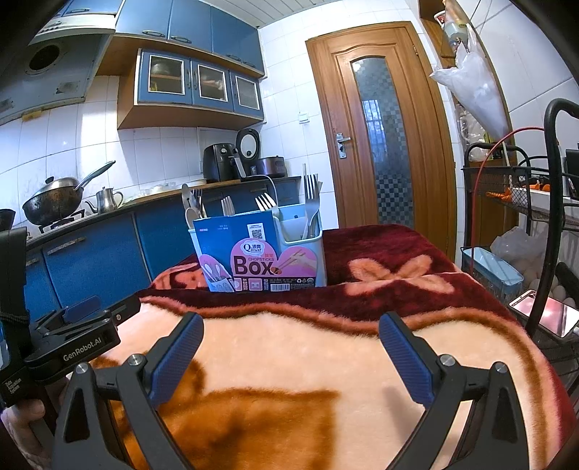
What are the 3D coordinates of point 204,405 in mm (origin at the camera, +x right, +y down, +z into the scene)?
(-64, 115, 125)

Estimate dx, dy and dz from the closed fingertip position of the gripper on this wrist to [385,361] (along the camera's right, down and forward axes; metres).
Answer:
(0.072, 0.049, 0.015)

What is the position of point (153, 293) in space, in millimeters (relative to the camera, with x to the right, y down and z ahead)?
(-251, 78, 346)

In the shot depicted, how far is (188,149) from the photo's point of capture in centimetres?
132.4

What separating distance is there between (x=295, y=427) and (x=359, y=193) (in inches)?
58.90

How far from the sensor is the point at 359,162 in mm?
1360

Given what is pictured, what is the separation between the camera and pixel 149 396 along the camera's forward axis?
52 mm

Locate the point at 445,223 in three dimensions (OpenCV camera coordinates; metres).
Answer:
(1.023, -0.178, 1.200)

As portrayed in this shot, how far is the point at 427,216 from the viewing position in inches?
49.33

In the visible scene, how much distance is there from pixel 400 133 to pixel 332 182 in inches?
23.82

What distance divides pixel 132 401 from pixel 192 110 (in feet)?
4.687

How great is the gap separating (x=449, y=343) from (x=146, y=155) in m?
1.530

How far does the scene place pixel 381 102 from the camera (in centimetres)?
113.5

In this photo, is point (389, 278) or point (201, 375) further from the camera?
point (389, 278)

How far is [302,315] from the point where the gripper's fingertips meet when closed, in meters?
0.106

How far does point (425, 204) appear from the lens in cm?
123.7

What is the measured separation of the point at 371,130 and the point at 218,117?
40.92 inches

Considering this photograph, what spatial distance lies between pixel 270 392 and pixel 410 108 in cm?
158.6

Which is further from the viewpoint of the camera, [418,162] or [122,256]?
[418,162]

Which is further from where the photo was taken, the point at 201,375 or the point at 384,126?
the point at 384,126

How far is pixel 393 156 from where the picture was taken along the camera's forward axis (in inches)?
48.76

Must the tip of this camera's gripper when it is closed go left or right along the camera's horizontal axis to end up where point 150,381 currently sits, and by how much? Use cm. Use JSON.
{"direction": "left", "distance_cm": 5.1}

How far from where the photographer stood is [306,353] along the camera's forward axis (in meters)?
0.174

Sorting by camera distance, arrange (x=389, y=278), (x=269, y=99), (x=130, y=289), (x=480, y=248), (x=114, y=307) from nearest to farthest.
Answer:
(x=114, y=307) → (x=389, y=278) → (x=480, y=248) → (x=130, y=289) → (x=269, y=99)

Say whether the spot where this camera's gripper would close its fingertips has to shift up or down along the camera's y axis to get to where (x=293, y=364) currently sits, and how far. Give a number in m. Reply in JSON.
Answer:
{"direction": "down", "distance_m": 0.056}

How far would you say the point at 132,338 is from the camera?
0.213 meters

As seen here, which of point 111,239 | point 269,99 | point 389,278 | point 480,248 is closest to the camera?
point 389,278
